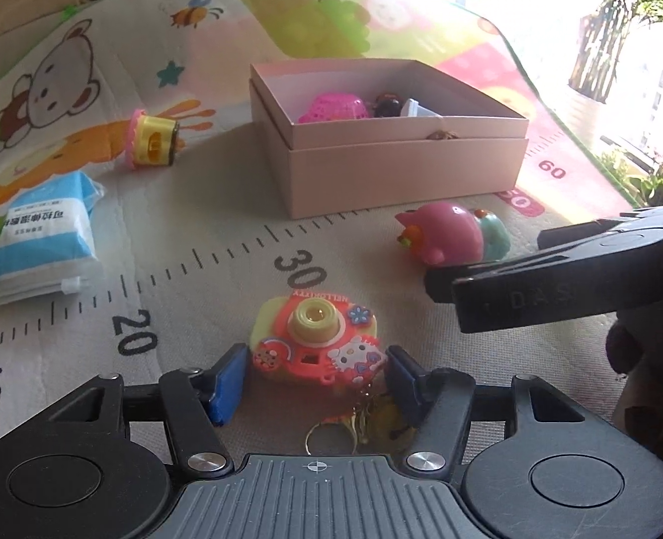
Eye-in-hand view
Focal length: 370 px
How far into the scene is point x=177, y=417, counting from the camera?
Options: 75 mm | 113 mm
-> 75 mm
Depth to point x=307, y=421, please.
Options: 147 mm | 226 mm | 96 mm
-> 147 mm
Give me the depth of point x=146, y=230.
Options: 148 mm | 239 mm | 92 mm
-> 239 mm
For point x=375, y=174 and point x=344, y=430, which is farther from the camera?
Options: point x=375, y=174 | point x=344, y=430
-> point x=375, y=174
Of point x=299, y=79 and point x=430, y=34, which one is farther from the camera?
Options: point x=299, y=79 | point x=430, y=34
-> point x=430, y=34
What is the direct line distance between point x=299, y=79 and point x=307, y=421?
Options: 343 mm | 171 mm
-> 343 mm
